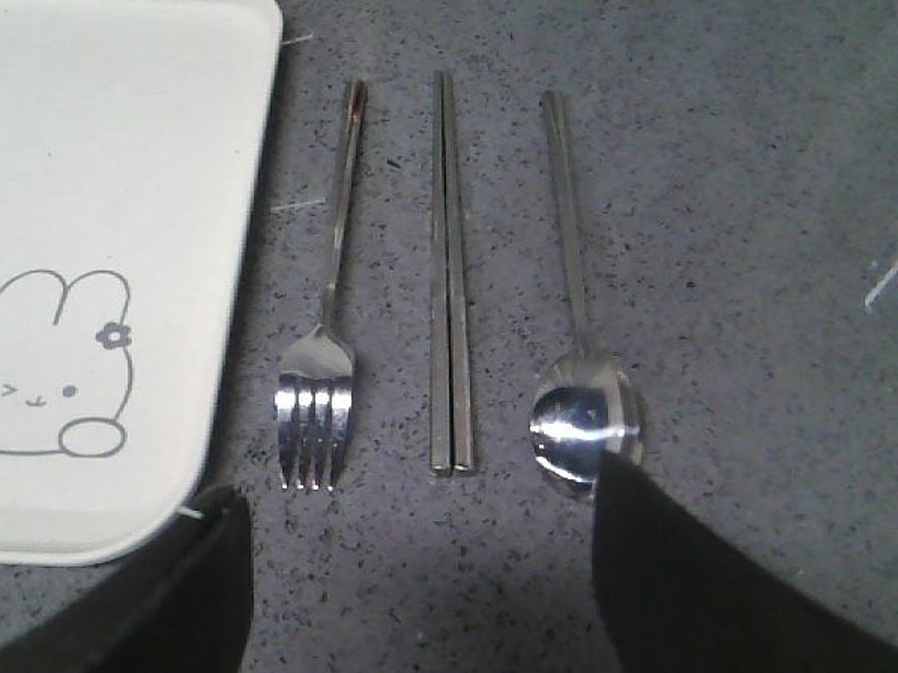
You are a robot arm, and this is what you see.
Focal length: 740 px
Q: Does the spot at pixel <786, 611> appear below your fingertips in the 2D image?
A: yes
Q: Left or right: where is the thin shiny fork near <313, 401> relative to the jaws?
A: left
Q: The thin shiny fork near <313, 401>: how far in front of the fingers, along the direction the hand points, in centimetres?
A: 12.0 centimetres
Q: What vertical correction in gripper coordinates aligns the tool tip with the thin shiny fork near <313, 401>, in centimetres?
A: down 3.5 centimetres
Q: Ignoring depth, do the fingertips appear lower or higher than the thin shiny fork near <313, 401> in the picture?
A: lower
